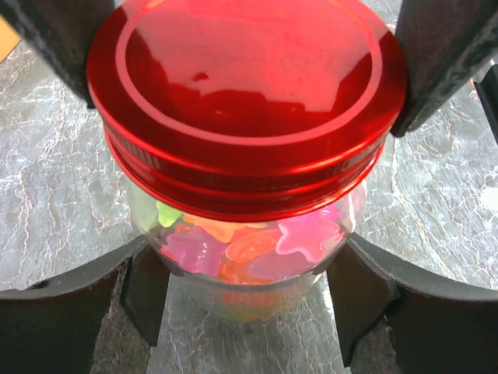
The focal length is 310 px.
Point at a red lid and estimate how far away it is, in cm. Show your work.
Location: (246, 111)
Edge pixels: (99, 110), (399, 110)
Size in the image = 399 - 99 = 300 px
Real size ≈ 5.1 cm
Distance = focal length × real size / size in the image = 310 × 5.1 / 300 = 5.3 cm
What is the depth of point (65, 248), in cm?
17.9
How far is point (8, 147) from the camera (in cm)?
22.2
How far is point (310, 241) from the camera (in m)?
0.073
